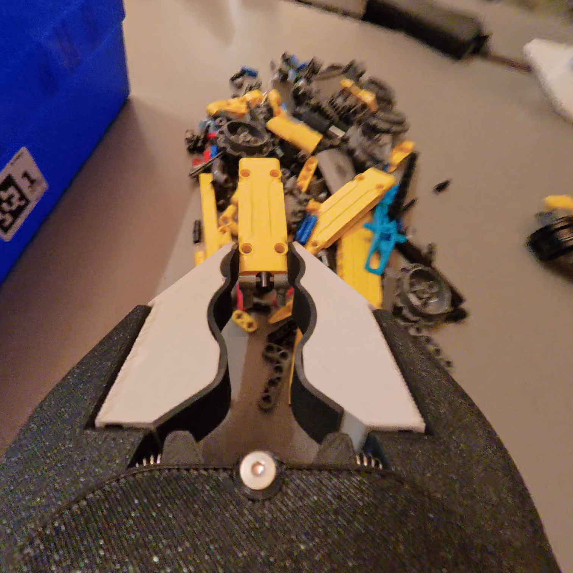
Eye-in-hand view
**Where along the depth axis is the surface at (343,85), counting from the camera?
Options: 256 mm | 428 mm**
256 mm

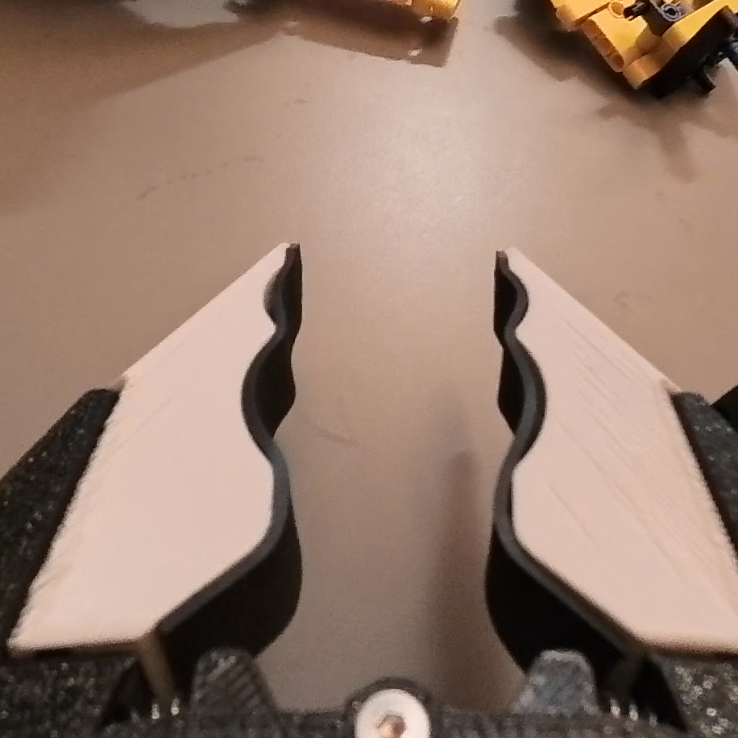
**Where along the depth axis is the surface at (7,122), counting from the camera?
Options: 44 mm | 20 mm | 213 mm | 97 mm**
213 mm

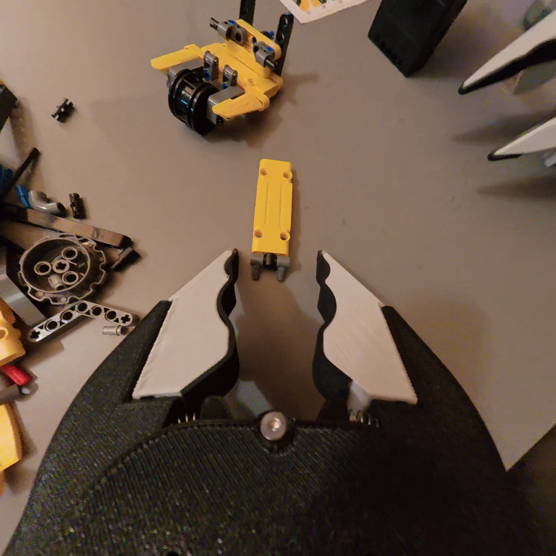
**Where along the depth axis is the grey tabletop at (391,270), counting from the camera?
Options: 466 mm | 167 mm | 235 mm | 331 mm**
167 mm

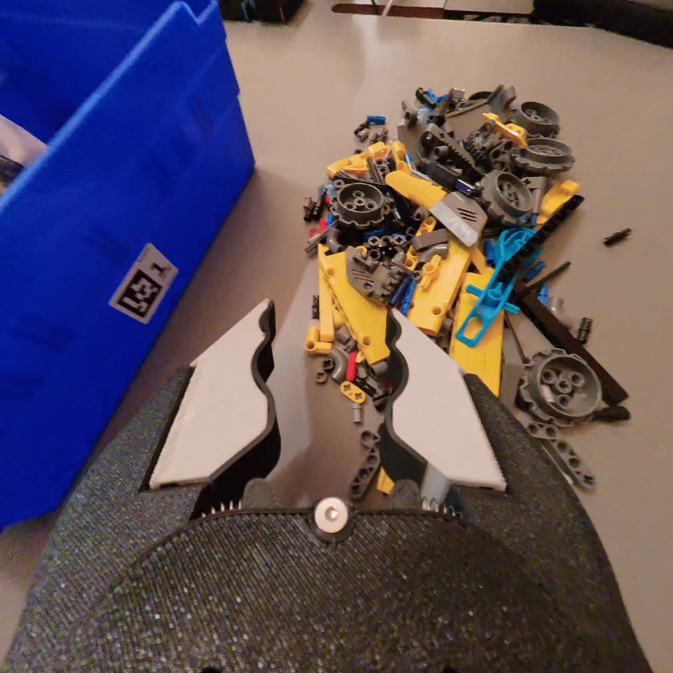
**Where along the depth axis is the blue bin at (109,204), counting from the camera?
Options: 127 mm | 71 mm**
127 mm

